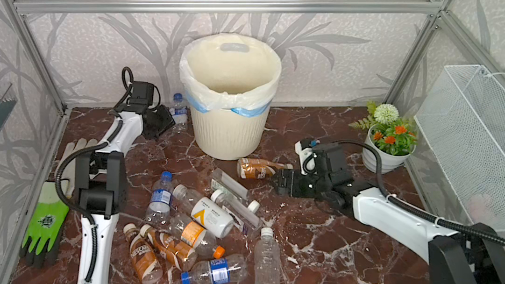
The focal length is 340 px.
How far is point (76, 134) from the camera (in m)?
1.162
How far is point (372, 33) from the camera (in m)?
1.077
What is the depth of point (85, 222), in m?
0.680
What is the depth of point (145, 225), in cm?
91.6
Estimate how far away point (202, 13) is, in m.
1.015
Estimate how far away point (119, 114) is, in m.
0.832
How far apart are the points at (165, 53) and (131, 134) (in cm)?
42.0
